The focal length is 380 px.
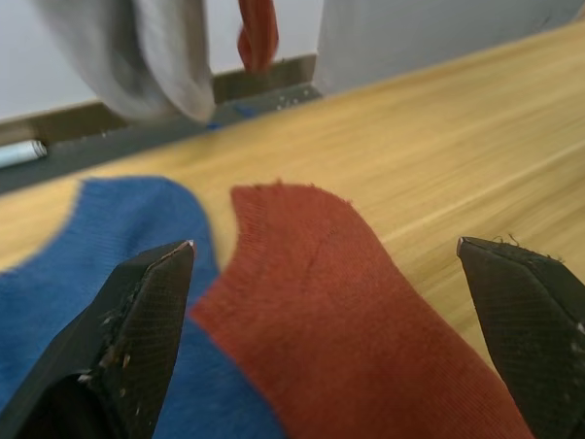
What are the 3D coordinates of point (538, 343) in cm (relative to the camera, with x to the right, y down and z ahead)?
(4.6, 2.3, 6.9)

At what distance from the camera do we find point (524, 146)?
0.691 feet

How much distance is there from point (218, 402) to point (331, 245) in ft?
0.257

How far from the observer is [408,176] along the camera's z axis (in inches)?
7.58

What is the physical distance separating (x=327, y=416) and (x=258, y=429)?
0.024 m

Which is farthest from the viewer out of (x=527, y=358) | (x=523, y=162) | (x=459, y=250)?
(x=523, y=162)

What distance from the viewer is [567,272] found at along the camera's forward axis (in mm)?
72

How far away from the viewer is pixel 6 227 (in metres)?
0.165

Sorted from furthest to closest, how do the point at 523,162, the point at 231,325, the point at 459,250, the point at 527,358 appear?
the point at 523,162, the point at 231,325, the point at 459,250, the point at 527,358

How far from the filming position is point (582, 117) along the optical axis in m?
0.229

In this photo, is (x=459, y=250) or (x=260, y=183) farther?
(x=260, y=183)

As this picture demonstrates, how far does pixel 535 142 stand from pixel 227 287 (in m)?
0.189

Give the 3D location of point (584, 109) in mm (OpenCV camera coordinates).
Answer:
(183, -69, 233)

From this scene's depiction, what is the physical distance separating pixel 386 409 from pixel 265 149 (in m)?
0.131

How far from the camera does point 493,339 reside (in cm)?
8.8

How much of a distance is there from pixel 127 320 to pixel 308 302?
0.322 ft

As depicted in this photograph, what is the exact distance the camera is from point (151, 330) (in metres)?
0.072

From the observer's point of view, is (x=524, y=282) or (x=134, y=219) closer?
(x=524, y=282)

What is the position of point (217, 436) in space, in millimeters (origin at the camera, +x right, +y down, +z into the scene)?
(-25, 72, 126)

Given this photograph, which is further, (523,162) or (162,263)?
(523,162)

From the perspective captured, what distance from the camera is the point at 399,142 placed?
0.205m

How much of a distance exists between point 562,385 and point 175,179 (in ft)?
0.535

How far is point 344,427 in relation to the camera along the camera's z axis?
0.424 feet
